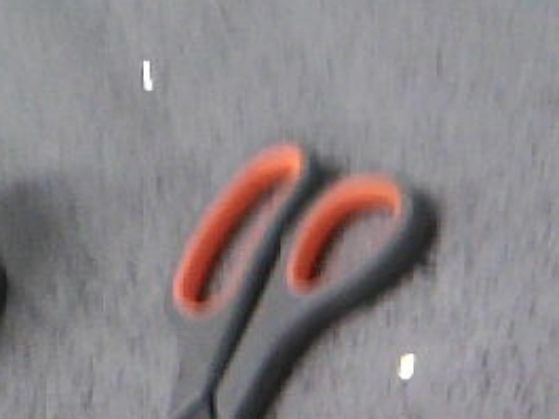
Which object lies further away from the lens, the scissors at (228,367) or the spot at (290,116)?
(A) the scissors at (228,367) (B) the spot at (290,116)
B
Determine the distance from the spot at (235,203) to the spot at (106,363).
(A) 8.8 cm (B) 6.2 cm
B
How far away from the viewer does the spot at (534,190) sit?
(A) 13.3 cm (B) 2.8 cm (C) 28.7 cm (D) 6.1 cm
C
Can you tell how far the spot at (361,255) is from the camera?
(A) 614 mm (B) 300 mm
B
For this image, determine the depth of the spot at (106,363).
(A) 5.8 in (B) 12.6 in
B
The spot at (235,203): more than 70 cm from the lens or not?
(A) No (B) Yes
A
